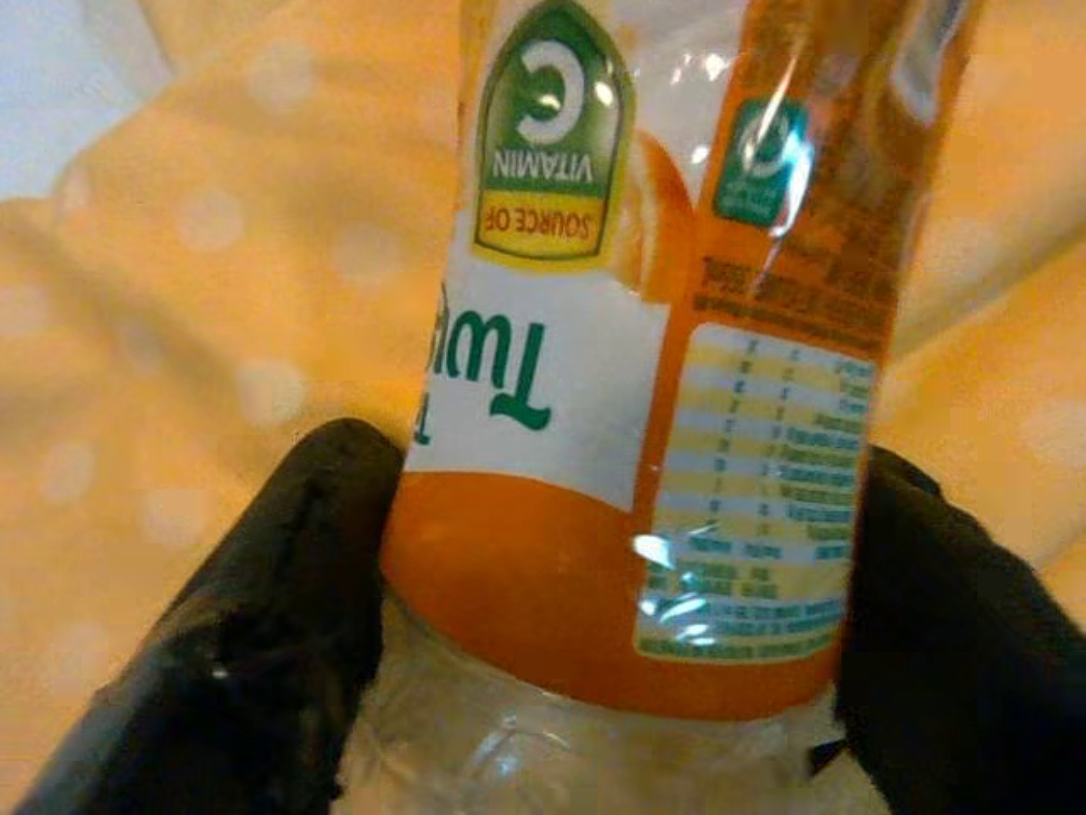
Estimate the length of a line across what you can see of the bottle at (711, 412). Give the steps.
Physical size ≈ 4.3 cm
Edge pixels: (429, 370), (865, 436)
Apparent size = √((865 - 429)² + (436 - 370)²) = 441 px
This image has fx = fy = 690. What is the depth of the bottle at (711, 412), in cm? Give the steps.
Distance = focal length × physical size / apparent size = 690 × 4.3 / 441 = 6.7 cm
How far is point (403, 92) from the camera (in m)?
0.104
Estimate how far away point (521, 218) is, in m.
0.064
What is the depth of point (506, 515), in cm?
6.4
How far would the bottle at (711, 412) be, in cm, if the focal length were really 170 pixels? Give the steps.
Distance = focal length × physical size / apparent size = 170 × 4.3 / 441 = 1.7 cm
